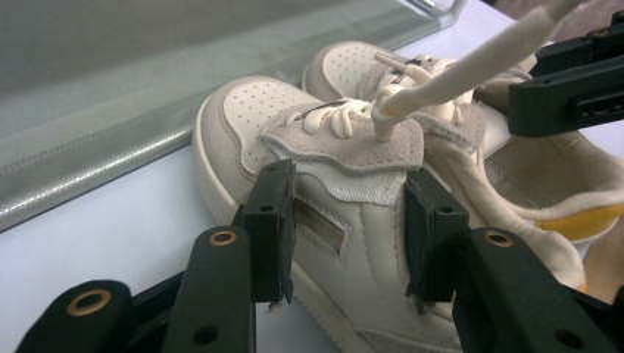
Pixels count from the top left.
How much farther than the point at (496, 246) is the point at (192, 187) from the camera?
9.1 centimeters.
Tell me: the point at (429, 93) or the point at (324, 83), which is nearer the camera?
The point at (429, 93).
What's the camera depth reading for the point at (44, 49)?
18.9 centimeters.
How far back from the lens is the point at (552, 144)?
12.3 centimeters.
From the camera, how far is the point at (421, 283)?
7.6 centimeters.
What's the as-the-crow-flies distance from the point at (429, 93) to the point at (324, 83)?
10.7 centimeters.
